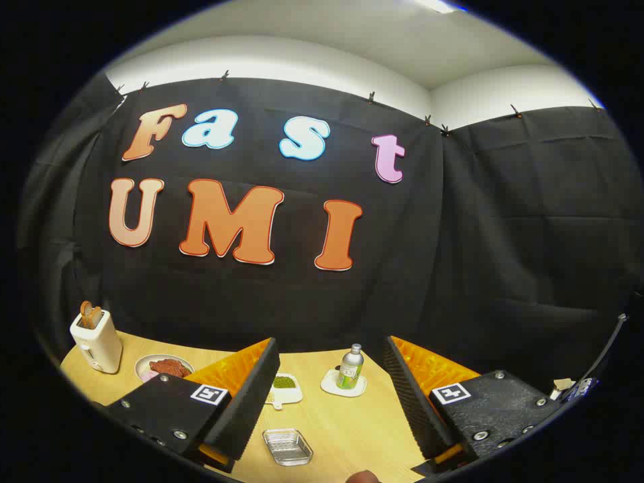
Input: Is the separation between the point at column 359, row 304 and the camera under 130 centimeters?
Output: yep
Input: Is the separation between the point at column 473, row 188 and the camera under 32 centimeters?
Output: nope
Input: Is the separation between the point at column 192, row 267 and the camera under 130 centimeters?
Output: yep
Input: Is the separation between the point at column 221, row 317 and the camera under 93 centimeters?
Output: yep
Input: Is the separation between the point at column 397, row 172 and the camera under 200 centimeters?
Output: yep
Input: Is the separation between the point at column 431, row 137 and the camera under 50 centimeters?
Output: nope
